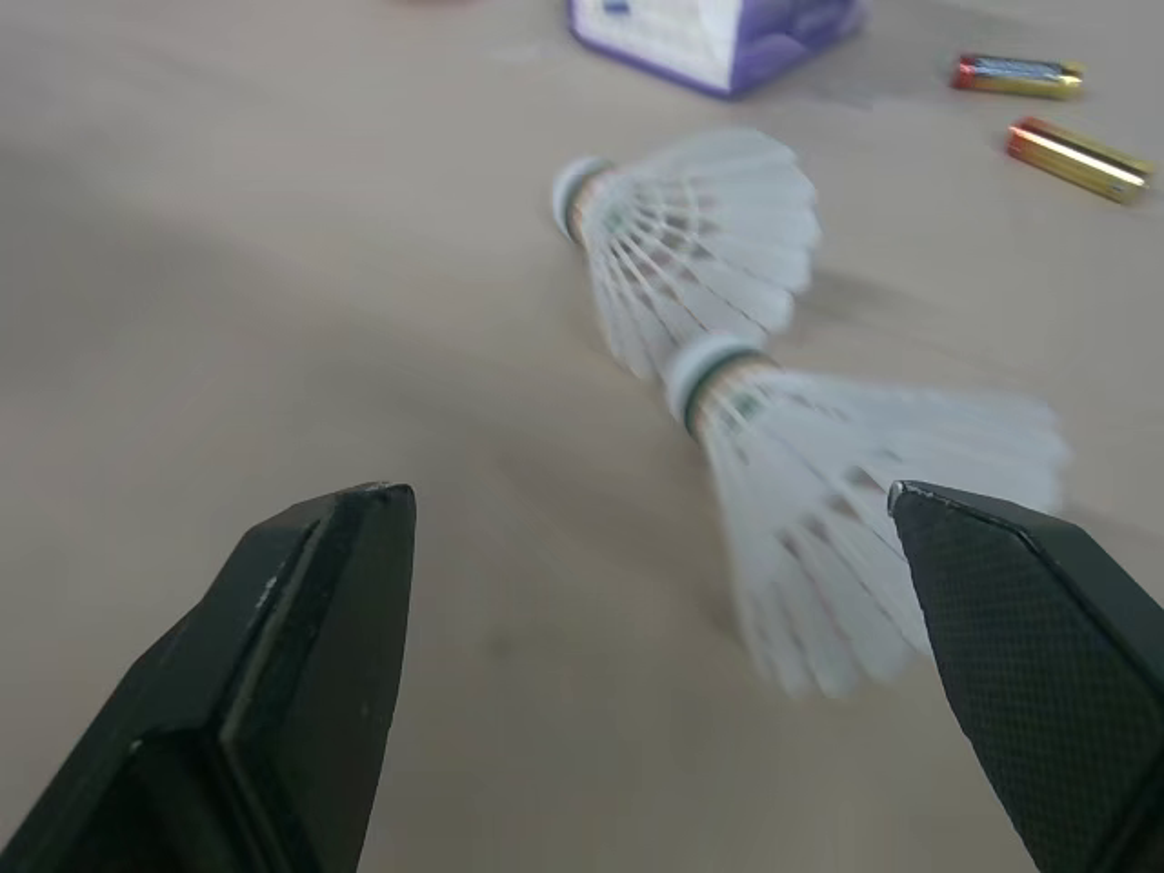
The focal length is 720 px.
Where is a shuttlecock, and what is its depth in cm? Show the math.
Position in the image: (701, 235)
Edges: (591, 276), (813, 198)
Size in pixels = sqrt((813 - 591)^2 + (276 - 198)^2) = 235 px
Physical size ≈ 6.0 cm
Depth = focal length * physical size / size in pixels = 720 * 6.0 / 235 = 18.4 cm
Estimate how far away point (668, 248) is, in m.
0.186
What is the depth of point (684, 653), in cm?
12.9
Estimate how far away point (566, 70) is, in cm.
31.8
